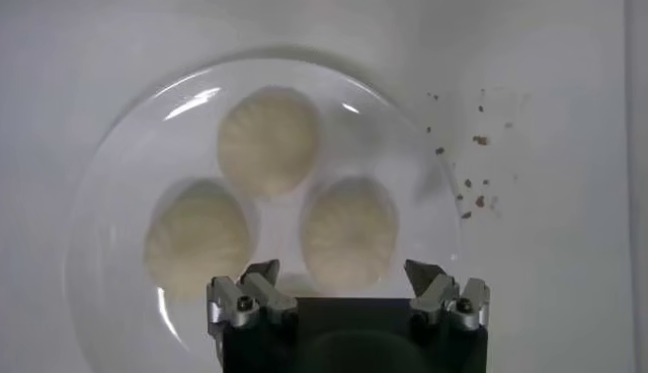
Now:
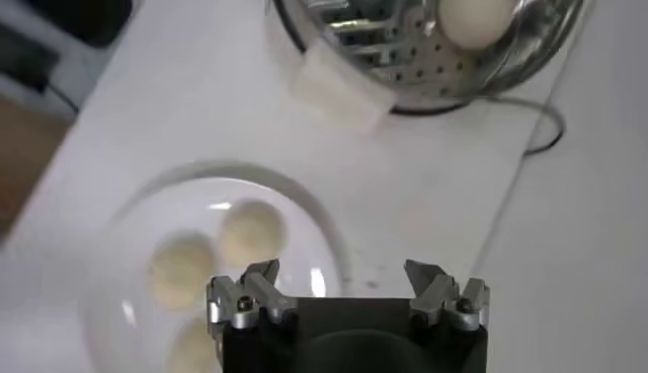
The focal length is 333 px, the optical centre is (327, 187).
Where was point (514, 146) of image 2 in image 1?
out of view
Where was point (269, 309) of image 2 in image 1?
on the gripper
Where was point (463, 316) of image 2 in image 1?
on the gripper
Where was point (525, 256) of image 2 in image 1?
out of view
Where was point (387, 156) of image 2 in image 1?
out of view
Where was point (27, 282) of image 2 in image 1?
out of view
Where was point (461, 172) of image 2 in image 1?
out of view
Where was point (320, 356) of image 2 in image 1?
on the gripper
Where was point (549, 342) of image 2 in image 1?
out of view
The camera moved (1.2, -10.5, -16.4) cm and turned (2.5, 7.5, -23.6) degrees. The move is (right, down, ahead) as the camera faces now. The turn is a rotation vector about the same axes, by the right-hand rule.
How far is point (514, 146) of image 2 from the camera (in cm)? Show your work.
In image 1: out of view, so can't triangulate
Depth by eye ~ 52.1 cm
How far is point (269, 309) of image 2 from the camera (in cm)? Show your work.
In image 1: it moves with the camera, so can't triangulate
Depth by eye ~ 14.9 cm
